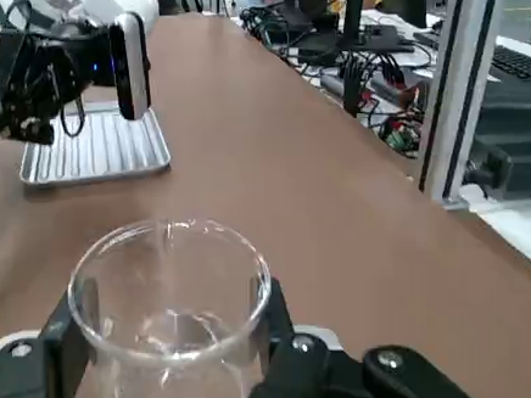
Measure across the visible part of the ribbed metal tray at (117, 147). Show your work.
Actual size ~ 20.2 cm
Opposite edges: (24, 152), (161, 133)
Size in the image = sqrt((161 - 24)**2 + (152 - 133)**2) = 138 px
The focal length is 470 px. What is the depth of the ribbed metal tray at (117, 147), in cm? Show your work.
Depth = focal length * actual size / size in the image = 470 * 20.2 / 138 = 68.8 cm
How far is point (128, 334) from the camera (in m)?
0.177
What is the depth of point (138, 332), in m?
0.181
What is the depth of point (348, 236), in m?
0.504
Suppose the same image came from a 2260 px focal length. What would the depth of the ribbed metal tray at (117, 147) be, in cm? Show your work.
Depth = focal length * actual size / size in the image = 2260 * 20.2 / 138 = 330.8 cm
